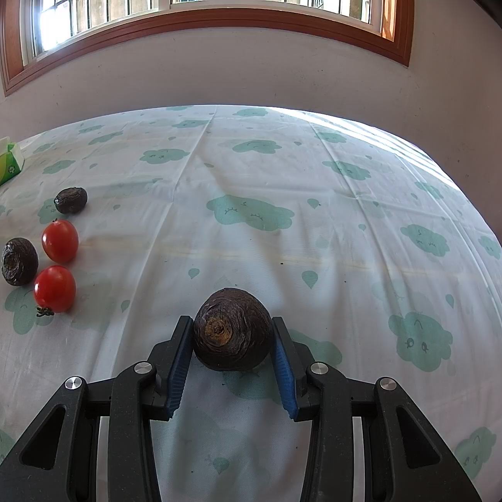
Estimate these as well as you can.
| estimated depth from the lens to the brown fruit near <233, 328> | 0.102 metres |
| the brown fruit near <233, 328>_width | 0.037 metres |
